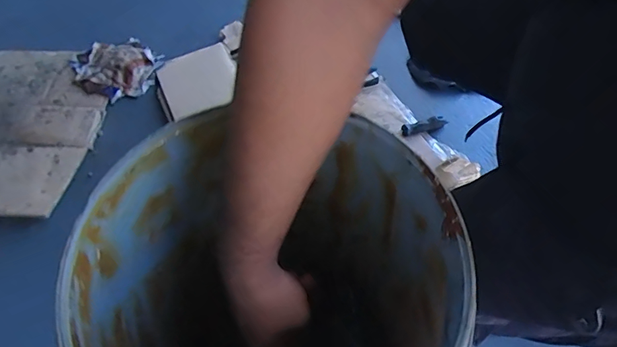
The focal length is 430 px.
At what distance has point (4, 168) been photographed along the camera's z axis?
830mm

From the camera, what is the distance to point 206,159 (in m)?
0.44

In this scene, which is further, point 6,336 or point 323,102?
point 6,336

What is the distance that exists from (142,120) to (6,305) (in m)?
0.43

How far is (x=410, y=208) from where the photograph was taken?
1.319 ft

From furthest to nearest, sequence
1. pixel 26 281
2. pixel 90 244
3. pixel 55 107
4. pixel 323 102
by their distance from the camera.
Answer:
pixel 55 107 > pixel 26 281 > pixel 90 244 > pixel 323 102

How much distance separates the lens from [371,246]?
0.53m

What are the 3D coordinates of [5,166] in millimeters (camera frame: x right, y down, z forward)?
(-589, -13, 834)

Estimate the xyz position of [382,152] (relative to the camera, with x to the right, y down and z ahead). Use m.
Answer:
(0.069, -0.020, 0.398)

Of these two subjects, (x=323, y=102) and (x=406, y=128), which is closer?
(x=323, y=102)

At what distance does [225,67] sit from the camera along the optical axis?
38.72 inches

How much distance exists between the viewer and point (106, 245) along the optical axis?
1.219 feet

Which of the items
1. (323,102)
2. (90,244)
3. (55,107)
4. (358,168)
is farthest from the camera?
(55,107)

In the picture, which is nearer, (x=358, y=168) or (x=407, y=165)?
(x=407, y=165)

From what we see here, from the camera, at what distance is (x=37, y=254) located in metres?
0.75

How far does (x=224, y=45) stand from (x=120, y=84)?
0.821 feet

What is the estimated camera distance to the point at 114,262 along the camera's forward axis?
1.265 feet

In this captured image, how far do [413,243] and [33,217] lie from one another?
27.04 inches

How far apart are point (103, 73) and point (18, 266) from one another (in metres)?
0.45

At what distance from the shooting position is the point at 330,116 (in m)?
0.29

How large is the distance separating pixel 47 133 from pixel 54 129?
1.5cm

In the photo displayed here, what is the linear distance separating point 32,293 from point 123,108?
0.41 m

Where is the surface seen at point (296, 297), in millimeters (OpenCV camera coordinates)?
(-11, 114, 393)
